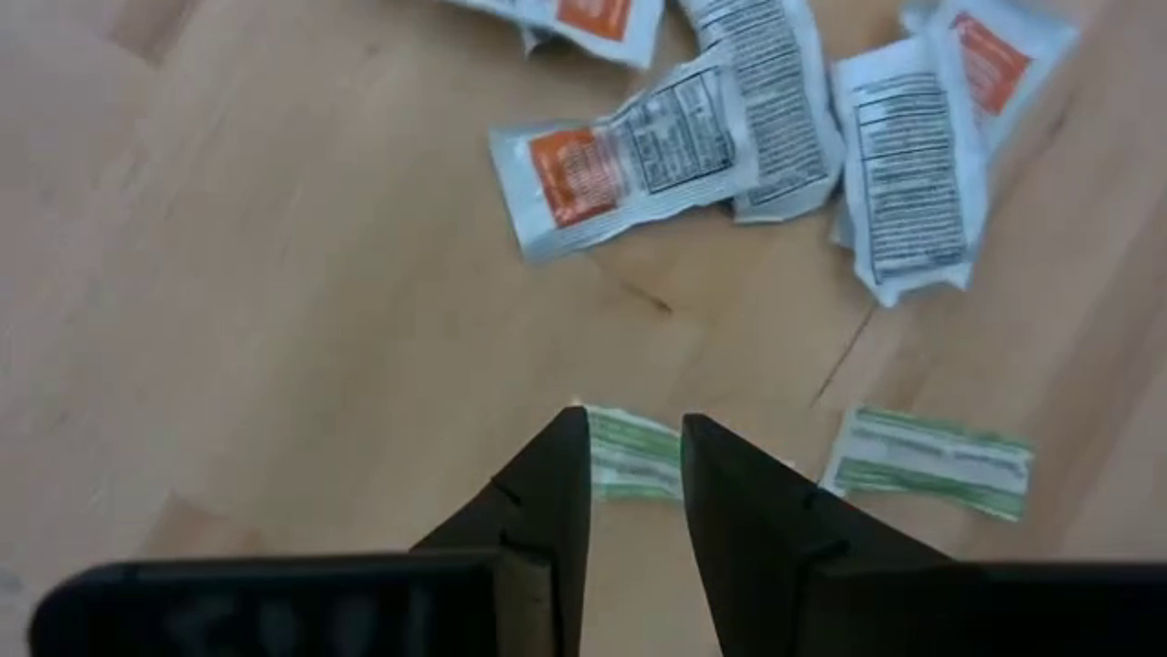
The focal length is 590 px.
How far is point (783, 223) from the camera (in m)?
0.146
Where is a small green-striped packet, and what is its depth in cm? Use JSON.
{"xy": [631, 453], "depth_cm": 14.7}
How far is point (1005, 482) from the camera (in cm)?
16.1
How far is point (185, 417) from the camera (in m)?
0.134
